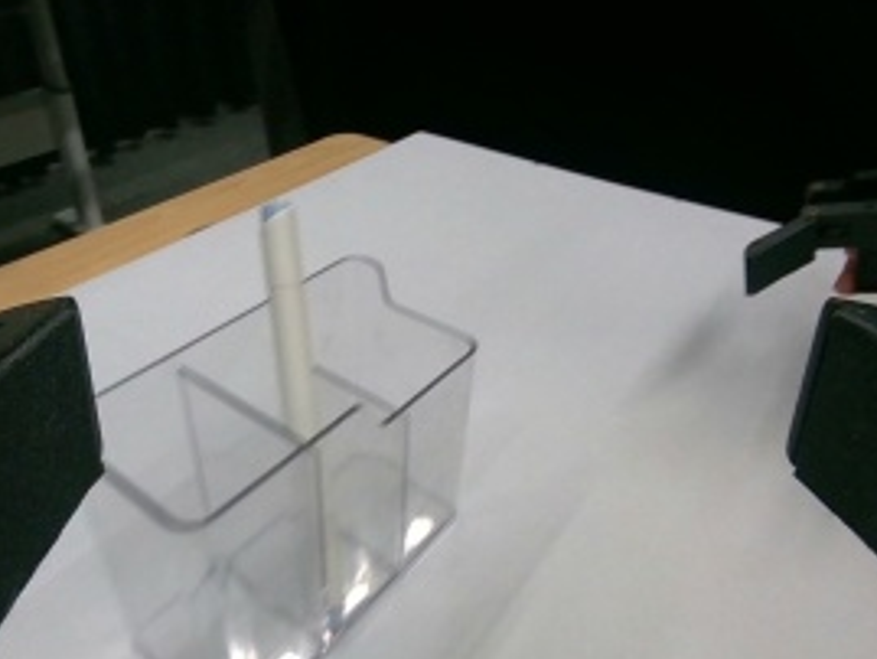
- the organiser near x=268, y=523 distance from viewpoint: 7.4 in.
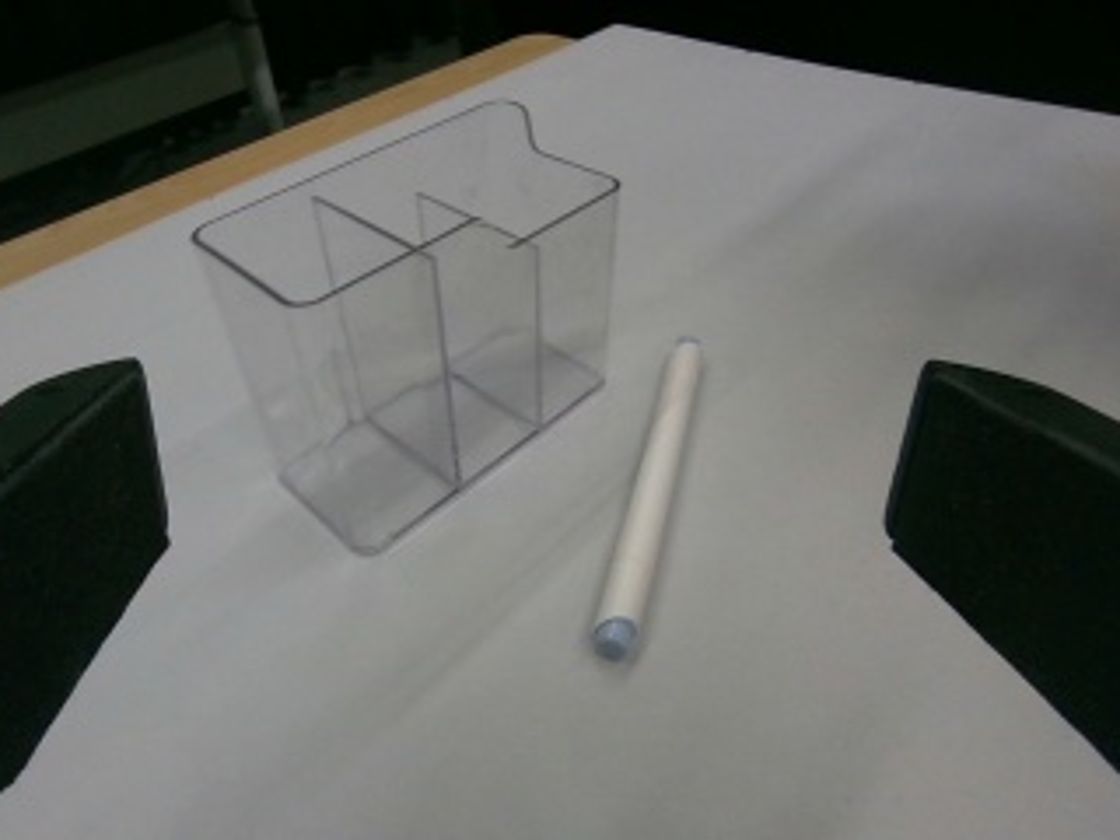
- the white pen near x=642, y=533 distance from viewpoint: 9.6 in.
